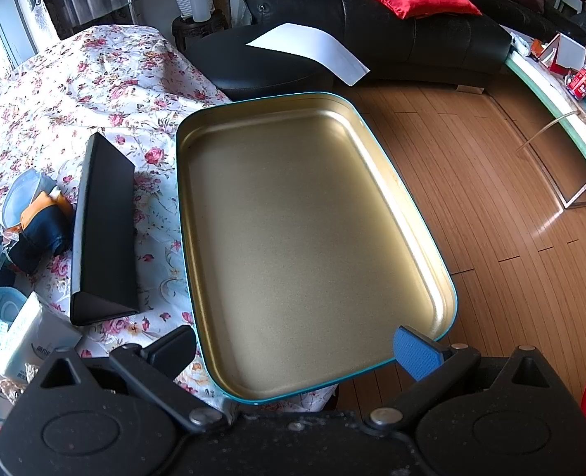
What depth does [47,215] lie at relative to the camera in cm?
21.0

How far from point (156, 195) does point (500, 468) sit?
30.8 centimetres

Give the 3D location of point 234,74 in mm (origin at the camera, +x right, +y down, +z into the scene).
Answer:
(-113, -317, 527)

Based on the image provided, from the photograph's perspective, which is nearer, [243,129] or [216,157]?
[216,157]

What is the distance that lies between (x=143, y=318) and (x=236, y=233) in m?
0.11

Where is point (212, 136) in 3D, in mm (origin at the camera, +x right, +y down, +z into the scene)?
(-87, -112, 318)

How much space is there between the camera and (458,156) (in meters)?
0.82

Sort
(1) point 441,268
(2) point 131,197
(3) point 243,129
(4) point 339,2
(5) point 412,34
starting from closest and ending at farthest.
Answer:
(1) point 441,268
(2) point 131,197
(3) point 243,129
(4) point 339,2
(5) point 412,34

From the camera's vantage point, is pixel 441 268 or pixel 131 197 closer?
pixel 441 268

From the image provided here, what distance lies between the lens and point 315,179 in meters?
0.30

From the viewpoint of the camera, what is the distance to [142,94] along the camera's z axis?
1.134 ft

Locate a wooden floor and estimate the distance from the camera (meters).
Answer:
(497, 212), 0.728 meters

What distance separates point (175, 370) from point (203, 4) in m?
1.04

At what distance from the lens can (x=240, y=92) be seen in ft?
1.71

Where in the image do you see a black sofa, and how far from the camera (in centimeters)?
[393,34], 74.0 centimeters

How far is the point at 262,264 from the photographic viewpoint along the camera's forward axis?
0.814 feet

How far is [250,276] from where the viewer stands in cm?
24.2

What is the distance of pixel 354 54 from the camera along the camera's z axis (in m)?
0.79

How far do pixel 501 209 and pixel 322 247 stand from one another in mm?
751
